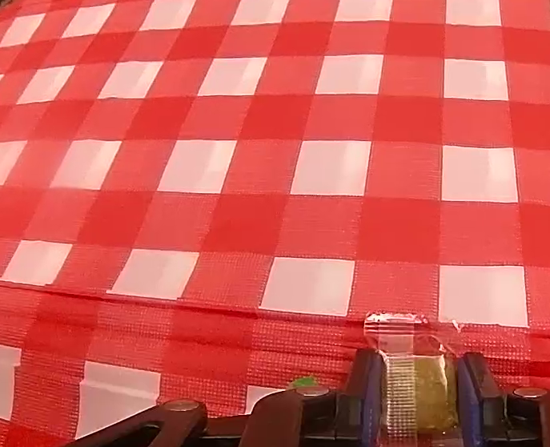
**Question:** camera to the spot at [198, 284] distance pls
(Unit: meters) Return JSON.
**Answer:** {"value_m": 0.202}

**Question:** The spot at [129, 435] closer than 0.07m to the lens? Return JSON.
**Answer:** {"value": false}

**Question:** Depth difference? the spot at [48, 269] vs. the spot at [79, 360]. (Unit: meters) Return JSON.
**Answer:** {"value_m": 0.029}

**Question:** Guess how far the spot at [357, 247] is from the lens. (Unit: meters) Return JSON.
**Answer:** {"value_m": 0.199}

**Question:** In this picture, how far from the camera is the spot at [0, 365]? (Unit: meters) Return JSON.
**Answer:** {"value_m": 0.196}

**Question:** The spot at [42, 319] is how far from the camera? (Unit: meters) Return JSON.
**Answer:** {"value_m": 0.204}

